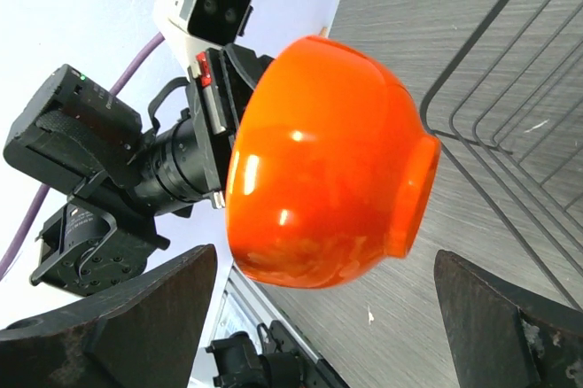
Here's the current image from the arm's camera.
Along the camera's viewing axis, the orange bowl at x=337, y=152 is 13 centimetres out.
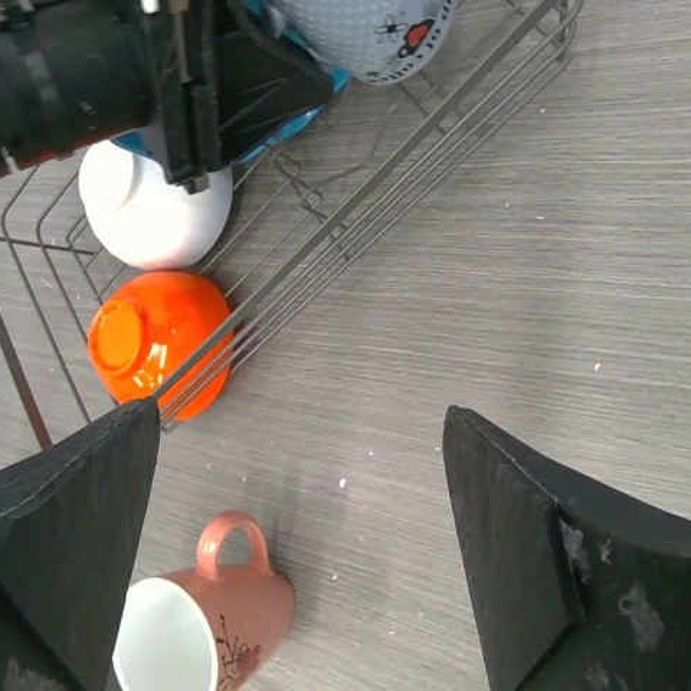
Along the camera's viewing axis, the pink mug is 34 centimetres out.
